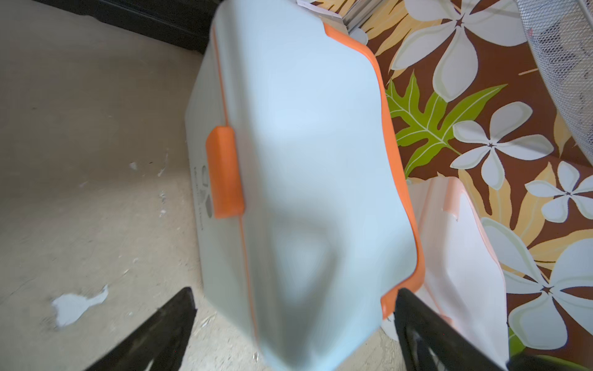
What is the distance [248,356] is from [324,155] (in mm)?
225

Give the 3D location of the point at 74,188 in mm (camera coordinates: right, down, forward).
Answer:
(-181, 4, 170)

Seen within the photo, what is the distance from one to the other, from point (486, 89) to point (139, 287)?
604mm

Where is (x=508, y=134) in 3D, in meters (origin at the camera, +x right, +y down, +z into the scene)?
(0.399, -0.086, 0.387)

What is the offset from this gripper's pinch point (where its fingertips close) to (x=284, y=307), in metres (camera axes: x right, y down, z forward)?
(-0.006, 0.007, 0.007)

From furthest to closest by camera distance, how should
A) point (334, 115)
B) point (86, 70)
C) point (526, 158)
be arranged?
point (526, 158) → point (86, 70) → point (334, 115)

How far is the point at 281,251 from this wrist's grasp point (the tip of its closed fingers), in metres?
0.021

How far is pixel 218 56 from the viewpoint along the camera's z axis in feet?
0.397

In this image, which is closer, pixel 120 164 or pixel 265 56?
pixel 265 56

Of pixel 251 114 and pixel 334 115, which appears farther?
pixel 334 115

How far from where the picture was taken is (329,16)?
0.490 meters

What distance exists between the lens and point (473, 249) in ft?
0.846

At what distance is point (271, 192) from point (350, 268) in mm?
64

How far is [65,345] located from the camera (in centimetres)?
15.1

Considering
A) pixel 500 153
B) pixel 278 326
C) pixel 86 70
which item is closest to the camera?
pixel 278 326

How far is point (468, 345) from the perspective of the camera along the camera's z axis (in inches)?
2.52

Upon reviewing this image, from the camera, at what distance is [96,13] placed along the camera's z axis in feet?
0.629

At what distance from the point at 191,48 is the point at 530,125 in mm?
554

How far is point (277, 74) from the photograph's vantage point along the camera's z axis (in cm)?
11.8

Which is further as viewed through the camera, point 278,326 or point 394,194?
point 394,194

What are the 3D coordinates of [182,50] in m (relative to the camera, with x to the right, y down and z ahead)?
(-0.133, -0.147, 0.247)

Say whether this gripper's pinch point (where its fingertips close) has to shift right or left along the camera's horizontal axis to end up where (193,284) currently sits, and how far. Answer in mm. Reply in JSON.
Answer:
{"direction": "left", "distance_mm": 101}

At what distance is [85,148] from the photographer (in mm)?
179

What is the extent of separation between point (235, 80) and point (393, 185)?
0.135m

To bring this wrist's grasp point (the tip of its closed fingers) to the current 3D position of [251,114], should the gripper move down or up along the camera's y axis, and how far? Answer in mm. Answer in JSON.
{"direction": "up", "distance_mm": 84}

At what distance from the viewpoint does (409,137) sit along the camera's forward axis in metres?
0.521

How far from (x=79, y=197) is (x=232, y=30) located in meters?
0.178
